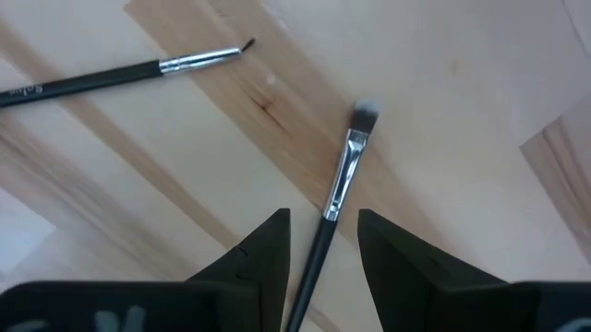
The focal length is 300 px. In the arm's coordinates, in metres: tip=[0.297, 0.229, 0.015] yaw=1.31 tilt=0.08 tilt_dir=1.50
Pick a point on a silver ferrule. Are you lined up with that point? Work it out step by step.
Silver ferrule: pixel (355, 143)
Where the gripper would land: (317, 194)
Offset right in the picture ≈ 0.016 m
Offset up in the picture ≈ 0.022 m
Picture right, in the arm's axes = (cos(yaw), sin(yaw)) = (cos(1.31), sin(1.31)) = (0.258, 0.966)
Picture up, in the arm's axes = (-sin(yaw), cos(yaw)) = (-0.966, 0.258)
Move = offset right · picture right + offset up · picture up = 0.016 · (0.258, 0.966) + 0.022 · (-0.966, 0.258) = (-0.017, 0.021) m
New position = tip + move = (0.297, 0.229) + (-0.017, 0.021) = (0.280, 0.250) m
Distance to move = √((-0.017)² + 0.021²) = 0.027 m
Lined up (within 0.02 m)? 0.027 ≥ 0.02, so no
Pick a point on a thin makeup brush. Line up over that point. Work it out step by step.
Thin makeup brush: pixel (364, 119)
Where the gripper would land: (317, 194)
Offset right in the picture ≈ 0.018 m
Offset up in the picture ≈ 0.032 m
Picture right, in the arm's axes = (cos(yaw), sin(yaw)) = (cos(1.31), sin(1.31)) = (0.258, 0.966)
Picture up, in the arm's axes = (-sin(yaw), cos(yaw)) = (-0.966, 0.258)
Move = offset right · picture right + offset up · picture up = 0.018 · (0.258, 0.966) + 0.032 · (-0.966, 0.258) = (-0.026, 0.026) m
New position = tip + move = (0.297, 0.229) + (-0.026, 0.026) = (0.271, 0.255) m
Distance to move = √((-0.026)² + 0.026²) = 0.037 m
Lined up before moving (within 0.02 m)? 0.037 ≥ 0.02, so no
